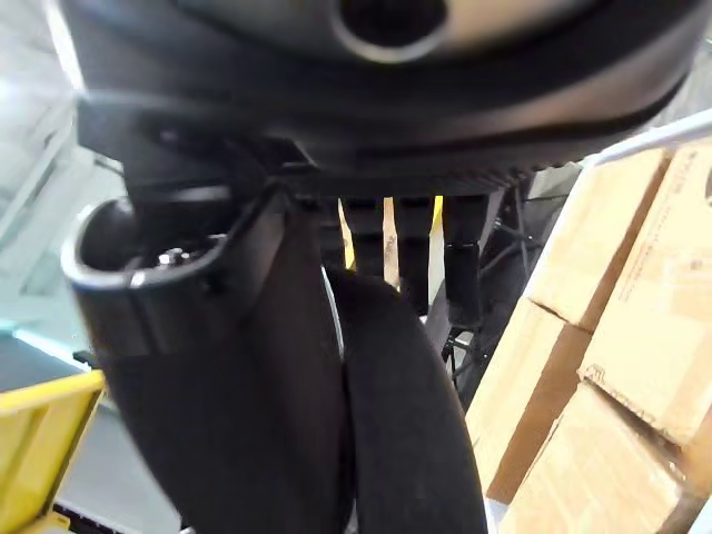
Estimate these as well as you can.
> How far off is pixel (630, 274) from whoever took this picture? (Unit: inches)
about 12.7 in
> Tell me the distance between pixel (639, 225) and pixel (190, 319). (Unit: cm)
about 43.1 cm
